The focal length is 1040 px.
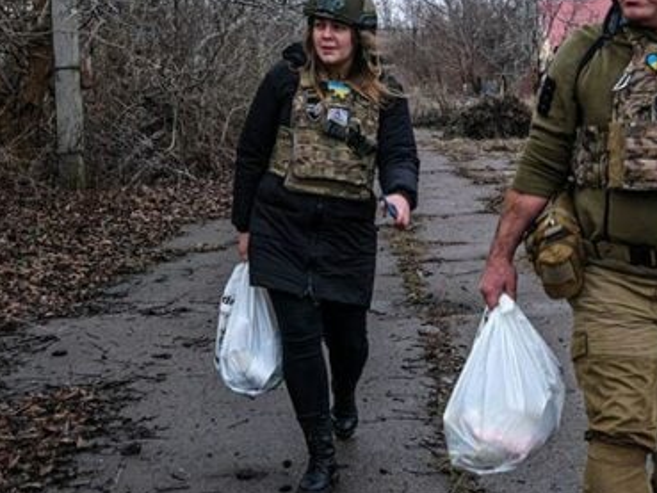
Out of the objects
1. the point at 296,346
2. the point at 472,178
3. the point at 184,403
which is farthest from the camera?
the point at 472,178

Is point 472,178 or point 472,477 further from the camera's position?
point 472,178

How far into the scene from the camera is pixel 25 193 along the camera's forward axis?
1314cm

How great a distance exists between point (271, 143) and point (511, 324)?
1.41 m

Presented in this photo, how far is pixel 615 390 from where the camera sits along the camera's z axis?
295 cm

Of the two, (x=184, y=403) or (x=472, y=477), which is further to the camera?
(x=184, y=403)

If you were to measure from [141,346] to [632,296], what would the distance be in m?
4.32

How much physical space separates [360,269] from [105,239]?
7510 millimetres

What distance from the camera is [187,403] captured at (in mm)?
5475

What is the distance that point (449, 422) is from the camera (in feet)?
10.6

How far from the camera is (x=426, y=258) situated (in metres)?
9.85

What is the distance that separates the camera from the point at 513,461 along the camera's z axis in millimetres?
3191

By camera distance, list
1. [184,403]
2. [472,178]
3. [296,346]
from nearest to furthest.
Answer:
1. [296,346]
2. [184,403]
3. [472,178]

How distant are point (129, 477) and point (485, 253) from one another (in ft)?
19.6

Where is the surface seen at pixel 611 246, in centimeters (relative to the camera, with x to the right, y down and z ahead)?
(84, 0, 308)

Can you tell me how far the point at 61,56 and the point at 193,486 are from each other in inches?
389

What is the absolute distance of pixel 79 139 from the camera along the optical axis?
13.7 meters

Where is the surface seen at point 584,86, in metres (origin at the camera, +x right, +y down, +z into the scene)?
(0.78, -0.48, 3.12)

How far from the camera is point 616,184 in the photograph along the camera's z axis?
298 cm

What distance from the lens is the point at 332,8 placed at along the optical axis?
13.1 ft

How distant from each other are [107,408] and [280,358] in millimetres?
1509

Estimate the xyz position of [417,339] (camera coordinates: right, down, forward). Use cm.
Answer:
(58, 59, 672)

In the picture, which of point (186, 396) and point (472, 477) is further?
point (186, 396)
